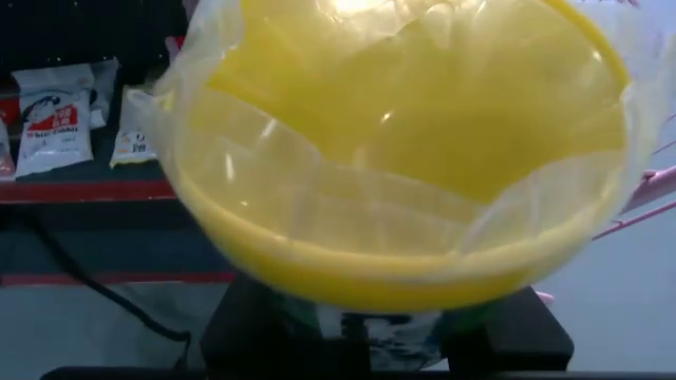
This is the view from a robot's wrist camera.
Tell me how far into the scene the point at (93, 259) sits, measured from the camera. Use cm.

99.4

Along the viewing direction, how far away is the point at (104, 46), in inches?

28.7

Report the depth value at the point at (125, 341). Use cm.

93.3

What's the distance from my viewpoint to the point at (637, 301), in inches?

43.3

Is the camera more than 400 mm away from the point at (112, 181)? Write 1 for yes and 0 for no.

1

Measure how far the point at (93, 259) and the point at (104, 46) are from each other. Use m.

0.606

